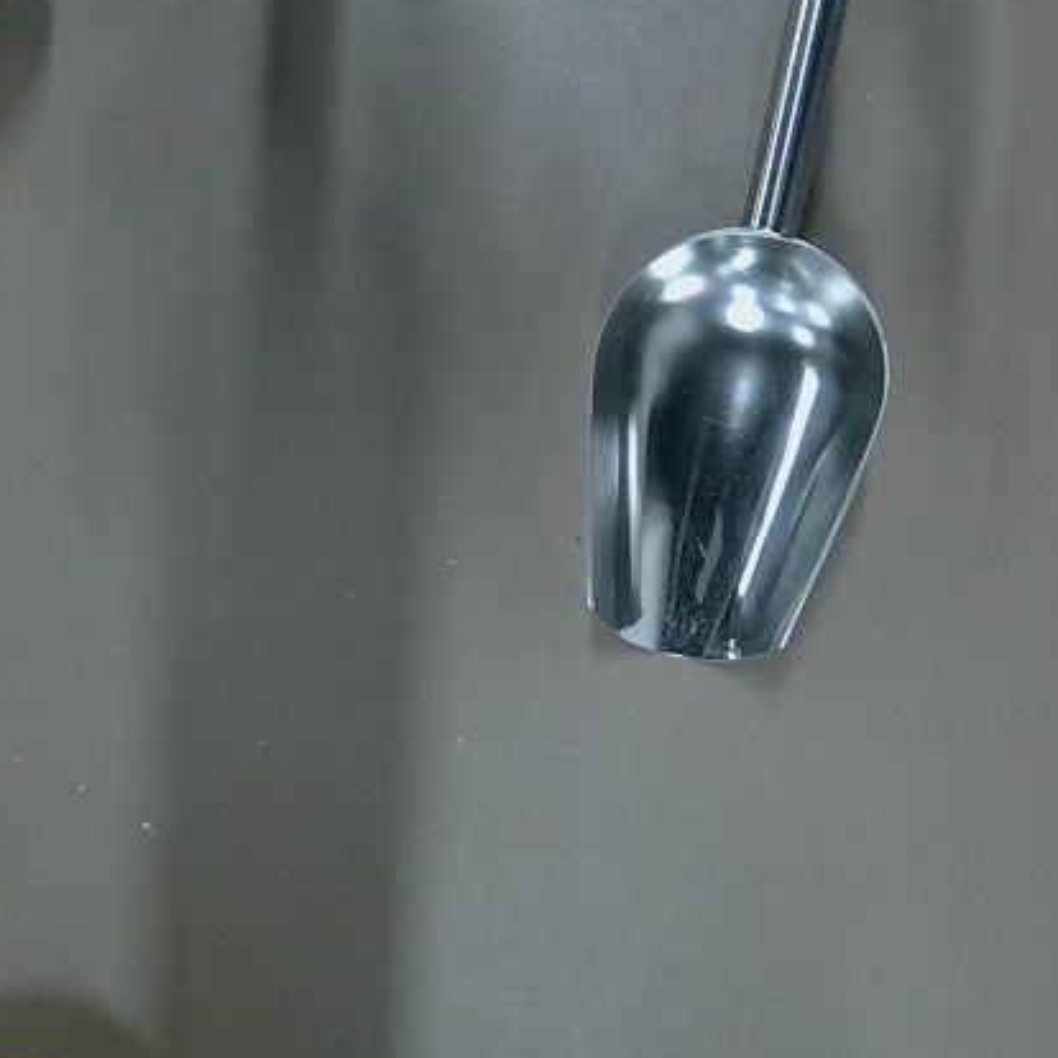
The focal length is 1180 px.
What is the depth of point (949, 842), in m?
0.431
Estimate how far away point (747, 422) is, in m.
0.404
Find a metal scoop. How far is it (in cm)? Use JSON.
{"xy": [739, 356], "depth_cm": 40.0}
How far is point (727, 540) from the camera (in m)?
0.410
